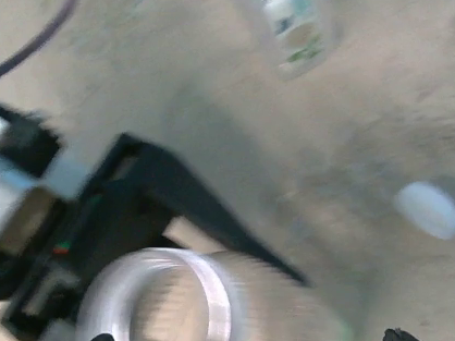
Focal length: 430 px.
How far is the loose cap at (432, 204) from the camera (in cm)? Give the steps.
Physical size: about 3.0 cm
Edges: (418, 227), (442, 190)
Size in pixels = sqrt((442 - 418)^2 + (227 - 190)^2) = 44 px
Depth = focal length * physical size / size in pixels = 430 * 3.0 / 44 = 29.3 cm
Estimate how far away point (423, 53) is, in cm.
31.8
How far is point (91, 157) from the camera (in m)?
0.387
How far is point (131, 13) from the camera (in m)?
0.429
